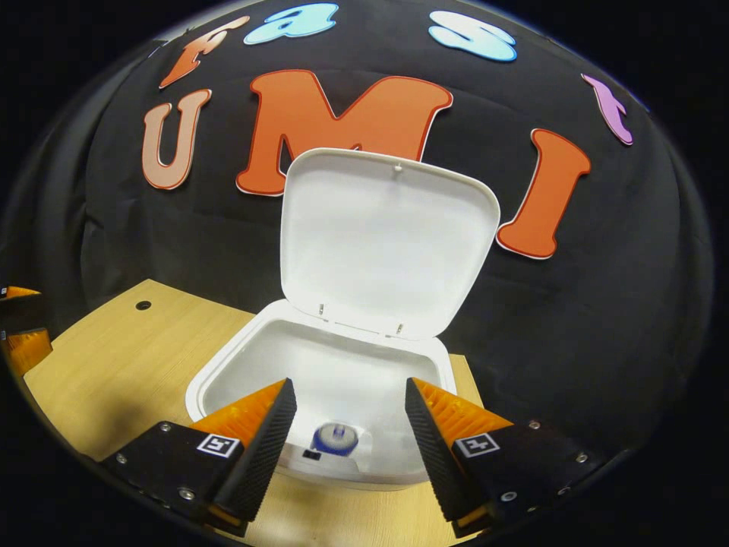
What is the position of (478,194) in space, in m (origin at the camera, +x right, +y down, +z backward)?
(0.095, -0.074, -0.175)

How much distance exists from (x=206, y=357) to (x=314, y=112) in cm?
57.8

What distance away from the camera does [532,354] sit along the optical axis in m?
0.501

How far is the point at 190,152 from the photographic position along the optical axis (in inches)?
13.99

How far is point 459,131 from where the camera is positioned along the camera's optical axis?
1.012ft

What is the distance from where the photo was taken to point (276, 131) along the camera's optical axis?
1.084ft

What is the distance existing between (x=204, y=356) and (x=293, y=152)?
0.496 metres

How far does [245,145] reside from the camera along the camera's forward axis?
1.144 feet

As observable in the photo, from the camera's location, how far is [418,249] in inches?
8.39

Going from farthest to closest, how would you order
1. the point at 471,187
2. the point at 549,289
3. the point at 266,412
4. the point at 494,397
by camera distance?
the point at 494,397 > the point at 549,289 > the point at 471,187 > the point at 266,412

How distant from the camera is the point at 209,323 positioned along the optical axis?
51.6 centimetres

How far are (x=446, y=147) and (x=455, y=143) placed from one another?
18 mm

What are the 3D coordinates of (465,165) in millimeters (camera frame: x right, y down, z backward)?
(167, -201, -340)

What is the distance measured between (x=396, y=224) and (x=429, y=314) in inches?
4.26

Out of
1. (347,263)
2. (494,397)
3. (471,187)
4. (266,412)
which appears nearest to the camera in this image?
(266,412)

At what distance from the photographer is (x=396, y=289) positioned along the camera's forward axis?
0.772 feet

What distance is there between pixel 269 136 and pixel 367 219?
0.301 meters

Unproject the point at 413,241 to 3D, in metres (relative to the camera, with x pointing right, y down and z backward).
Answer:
(0.044, -0.032, -0.211)

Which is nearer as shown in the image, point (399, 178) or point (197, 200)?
point (399, 178)

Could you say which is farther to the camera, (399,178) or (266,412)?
(399,178)

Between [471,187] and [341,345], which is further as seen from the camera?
[341,345]

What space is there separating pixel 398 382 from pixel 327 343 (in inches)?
4.08

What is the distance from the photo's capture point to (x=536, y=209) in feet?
1.162
